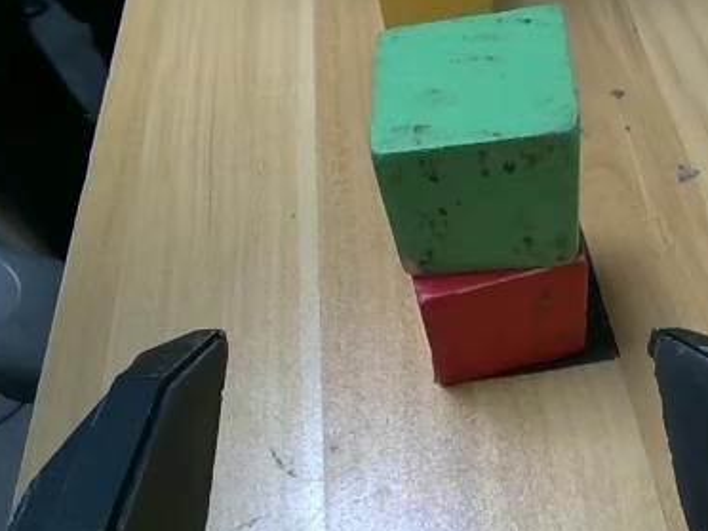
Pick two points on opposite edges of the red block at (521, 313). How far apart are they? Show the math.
True span ≈ 4.0 cm
Opposite edges: (426, 333), (588, 300)
Span in the image = sqrt((588 - 426)^2 + (333 - 300)^2) = 165 px
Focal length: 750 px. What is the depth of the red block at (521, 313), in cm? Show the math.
Distance from the camera = focal length * true span / span in the image = 750 * 4.0 / 165 = 18.2 cm
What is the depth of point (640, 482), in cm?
17.6
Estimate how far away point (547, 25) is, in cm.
15.4
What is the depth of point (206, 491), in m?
0.11
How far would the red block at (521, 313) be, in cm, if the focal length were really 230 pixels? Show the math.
Distance from the camera = focal length * true span / span in the image = 230 * 4.0 / 165 = 5.6 cm
